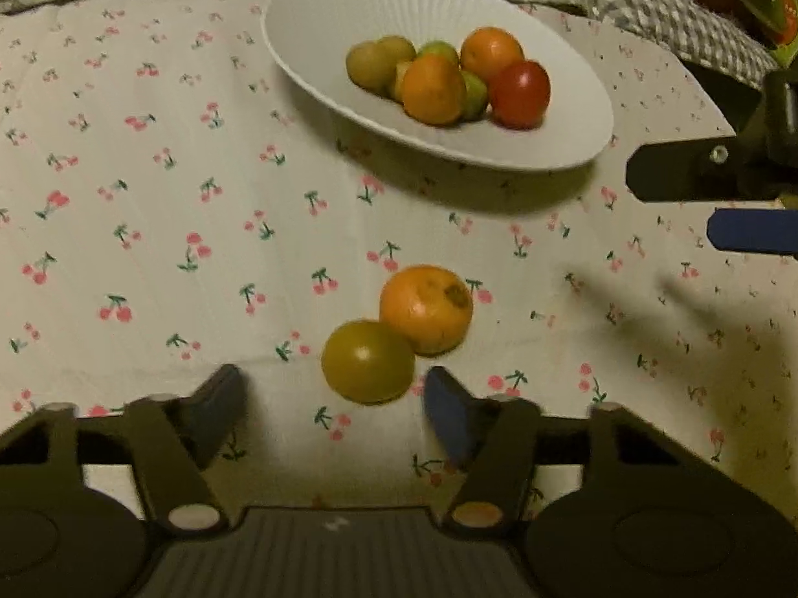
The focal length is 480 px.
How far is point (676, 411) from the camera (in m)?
0.186
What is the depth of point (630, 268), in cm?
23.2
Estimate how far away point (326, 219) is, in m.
0.218
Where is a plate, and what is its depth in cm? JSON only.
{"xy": [567, 137], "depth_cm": 24.1}
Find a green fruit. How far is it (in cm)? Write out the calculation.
Position in the image: (367, 360)
Endpoints: (320, 360), (415, 364)
Span in pixels = √((415 − 320)² + (364 − 360)²) = 95 px
Real span ≈ 3.4 cm
Distance from the camera = focal length × real span / span in pixels = 480 × 3.4 / 95 = 17.2 cm
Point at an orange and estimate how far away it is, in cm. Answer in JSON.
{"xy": [425, 309], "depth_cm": 17.2}
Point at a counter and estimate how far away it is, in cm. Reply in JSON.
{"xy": [82, 228], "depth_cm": 19.8}
